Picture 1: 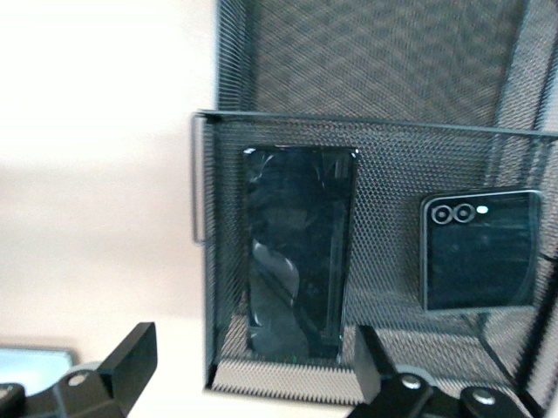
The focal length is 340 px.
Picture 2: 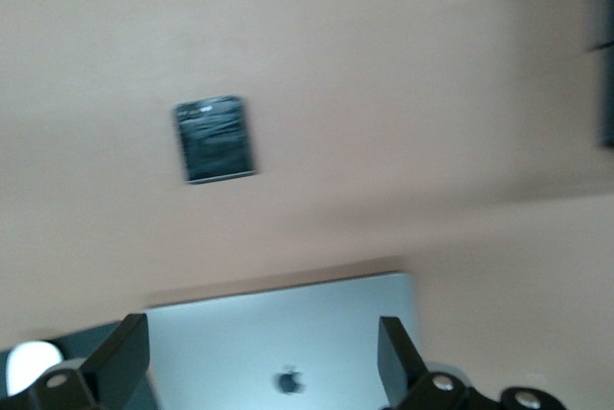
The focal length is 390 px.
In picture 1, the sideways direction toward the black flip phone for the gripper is right.
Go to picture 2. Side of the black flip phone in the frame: left.
